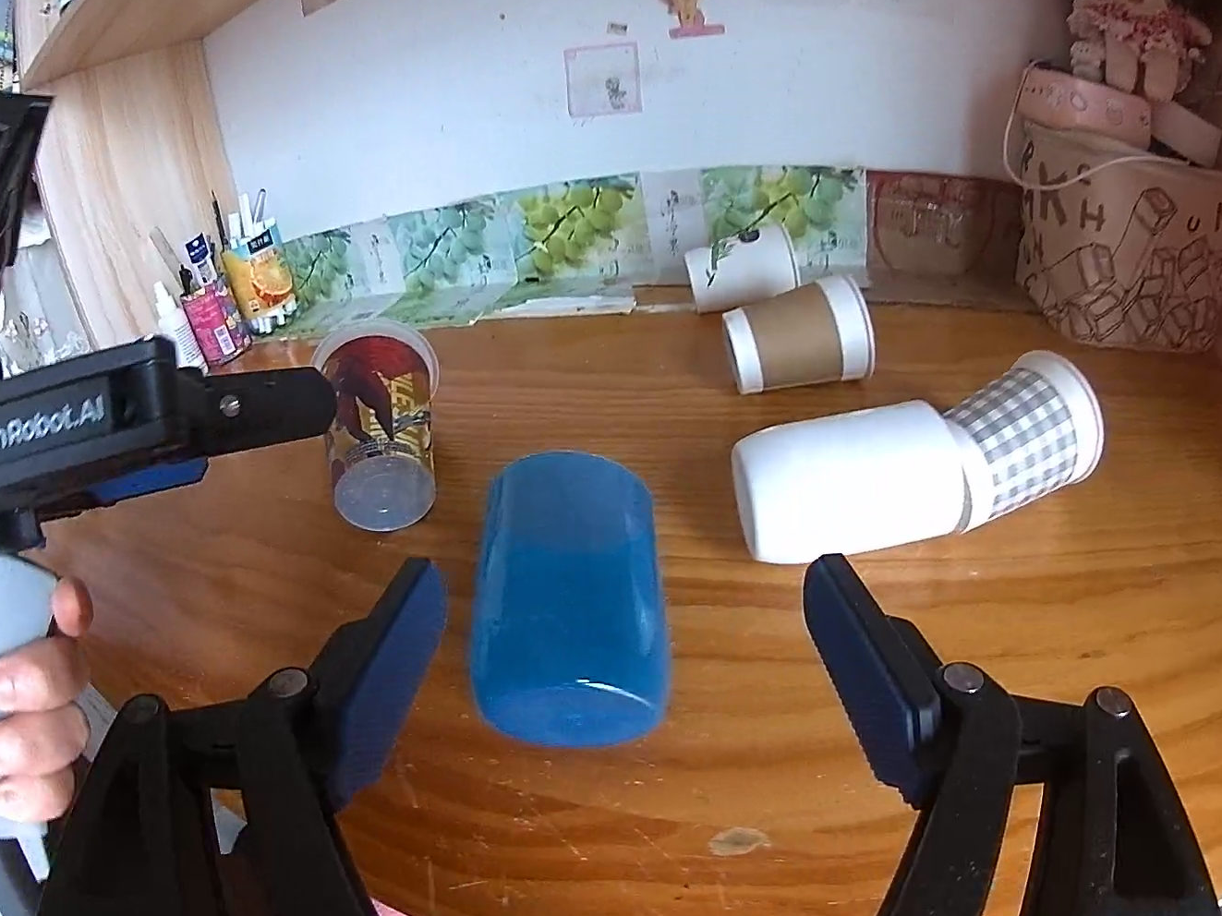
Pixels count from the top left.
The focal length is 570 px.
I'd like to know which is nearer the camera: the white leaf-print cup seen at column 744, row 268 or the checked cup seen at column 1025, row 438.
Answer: The checked cup is closest.
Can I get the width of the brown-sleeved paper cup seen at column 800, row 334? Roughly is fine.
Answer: I'd estimate 6 centimetres.
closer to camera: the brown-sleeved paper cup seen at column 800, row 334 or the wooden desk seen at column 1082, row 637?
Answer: That would be the wooden desk.
